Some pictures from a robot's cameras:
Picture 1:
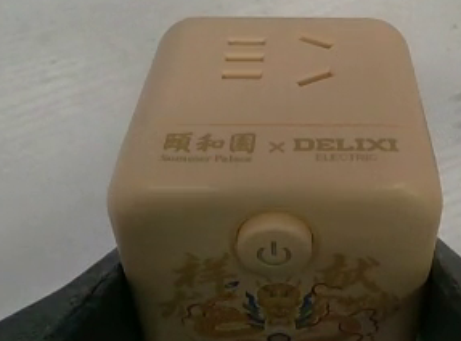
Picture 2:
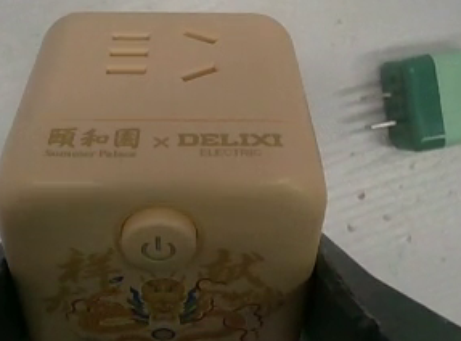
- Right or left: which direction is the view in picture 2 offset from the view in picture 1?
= right
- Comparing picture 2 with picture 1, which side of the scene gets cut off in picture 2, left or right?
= left
